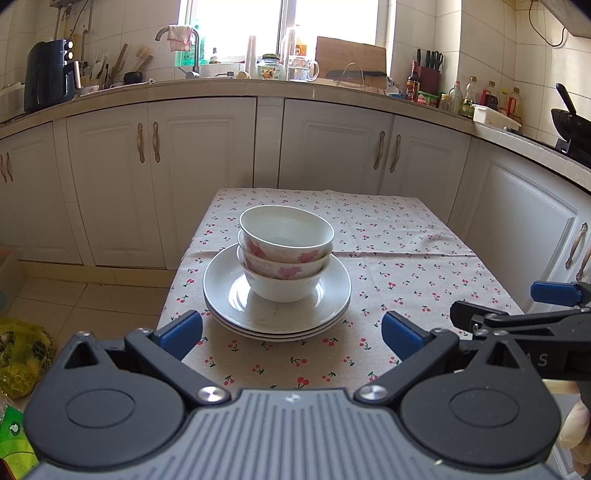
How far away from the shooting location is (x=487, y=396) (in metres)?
0.044

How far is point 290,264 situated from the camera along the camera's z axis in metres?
0.280

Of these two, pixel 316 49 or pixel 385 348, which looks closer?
pixel 385 348

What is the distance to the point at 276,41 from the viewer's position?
1101mm

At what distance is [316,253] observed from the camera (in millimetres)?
287

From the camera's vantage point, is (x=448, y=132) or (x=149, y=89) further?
(x=448, y=132)

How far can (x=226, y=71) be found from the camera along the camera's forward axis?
43.60 inches

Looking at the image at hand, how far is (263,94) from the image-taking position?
73.4 cm

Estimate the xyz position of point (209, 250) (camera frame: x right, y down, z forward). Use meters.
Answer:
(-0.141, 0.003, 0.452)

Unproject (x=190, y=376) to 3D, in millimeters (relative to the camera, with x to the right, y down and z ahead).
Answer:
(-26, 33, 62)

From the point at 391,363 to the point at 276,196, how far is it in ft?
1.586

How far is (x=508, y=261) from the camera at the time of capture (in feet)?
2.410

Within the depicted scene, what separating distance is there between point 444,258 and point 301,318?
1.107 ft

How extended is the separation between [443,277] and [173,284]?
44.0 centimetres

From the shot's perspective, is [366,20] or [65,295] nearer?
[65,295]

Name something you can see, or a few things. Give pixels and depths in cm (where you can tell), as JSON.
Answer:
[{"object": "wok", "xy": [570, 122]}, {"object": "air fryer", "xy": [50, 75]}, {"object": "cherry-print tablecloth", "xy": [406, 273], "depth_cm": 43.5}, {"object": "faucet", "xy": [196, 57], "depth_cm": 94.7}, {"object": "cutting board", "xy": [350, 59], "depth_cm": 106.1}]

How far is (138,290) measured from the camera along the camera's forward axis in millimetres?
1094

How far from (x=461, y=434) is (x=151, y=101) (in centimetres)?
98.8
